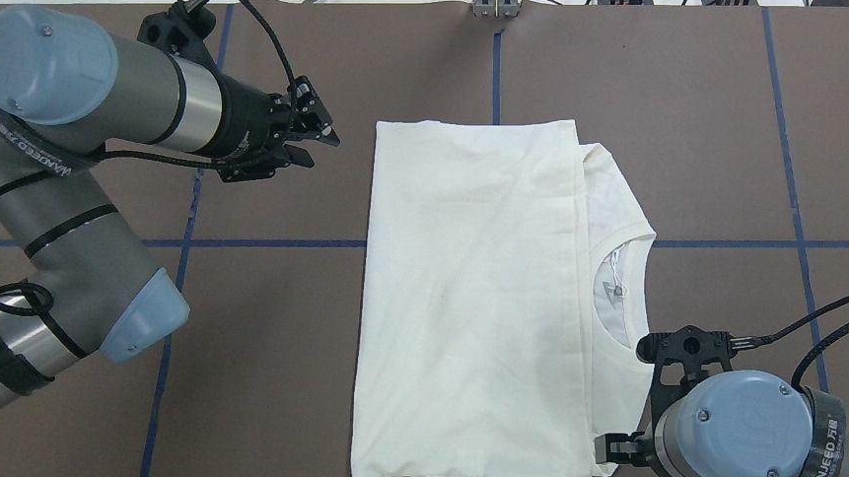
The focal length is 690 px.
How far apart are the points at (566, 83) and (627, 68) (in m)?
0.095
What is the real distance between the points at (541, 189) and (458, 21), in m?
0.317
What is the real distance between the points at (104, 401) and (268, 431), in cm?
20.3
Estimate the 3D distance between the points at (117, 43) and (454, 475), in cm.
52.2
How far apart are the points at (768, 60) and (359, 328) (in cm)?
70.9
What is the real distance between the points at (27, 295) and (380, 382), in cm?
36.9
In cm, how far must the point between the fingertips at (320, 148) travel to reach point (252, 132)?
15.1
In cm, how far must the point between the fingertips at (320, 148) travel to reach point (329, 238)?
16.2
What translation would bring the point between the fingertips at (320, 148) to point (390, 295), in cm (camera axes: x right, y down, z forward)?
6.1, 15.8, 9.5
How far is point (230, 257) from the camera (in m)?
0.889
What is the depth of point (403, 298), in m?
0.852
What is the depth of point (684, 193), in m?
0.928
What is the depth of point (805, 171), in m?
0.941
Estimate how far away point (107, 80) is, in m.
0.477
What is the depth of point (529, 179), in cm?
91.0
